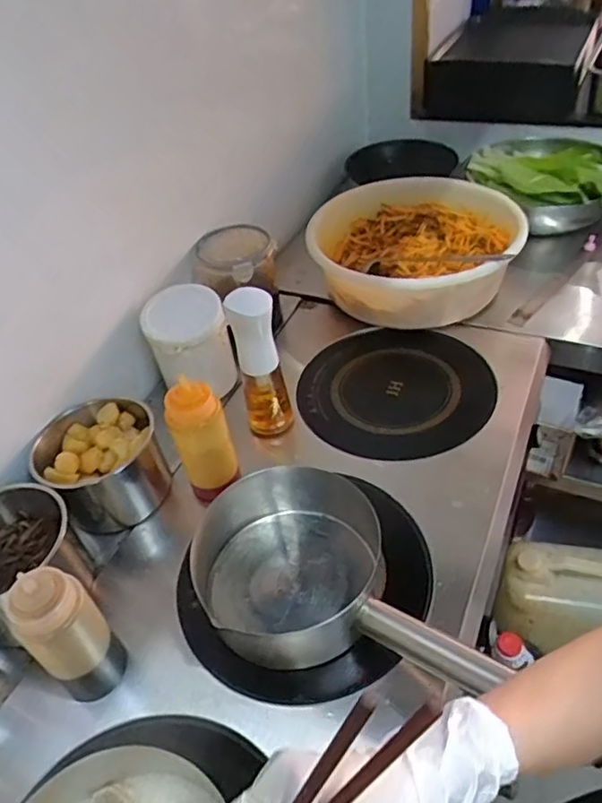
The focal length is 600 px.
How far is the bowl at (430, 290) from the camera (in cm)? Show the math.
Endpoints: (304, 239), (527, 239)
Physical span: about 41.6 cm
Span in pixels = 527 - 304 = 223 px
Distance from the camera = focal length * physical span / span in pixels = 600 * 41.6 / 223 = 111.9 cm
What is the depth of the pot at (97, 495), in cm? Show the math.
Endpoints: (29, 467), (169, 468)
Physical span: about 19.1 cm
Span in pixels = sqrt((169 - 29)^2 + (468 - 467)^2) = 140 px
Distance from the camera = focal length * physical span / span in pixels = 600 * 19.1 / 140 = 81.9 cm
